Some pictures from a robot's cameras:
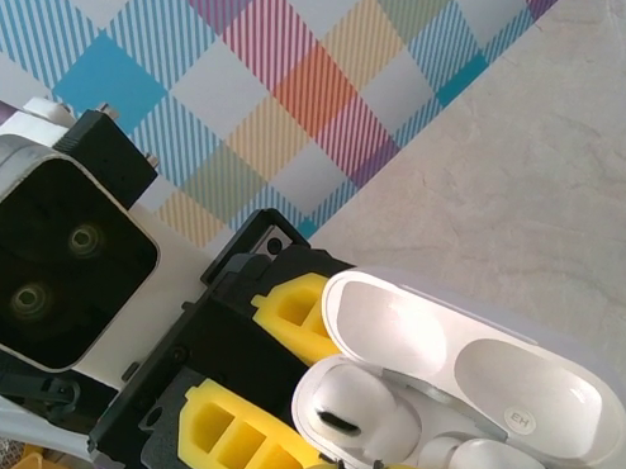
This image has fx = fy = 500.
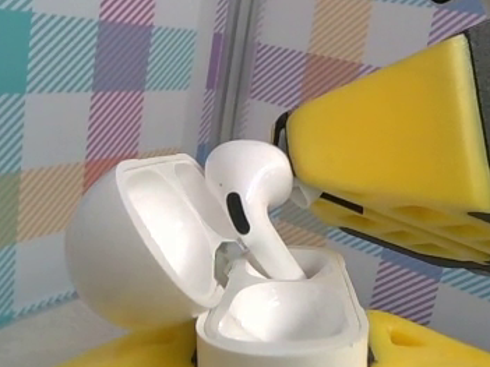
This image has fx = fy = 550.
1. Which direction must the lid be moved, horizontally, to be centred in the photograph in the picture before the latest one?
left
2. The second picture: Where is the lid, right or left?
left
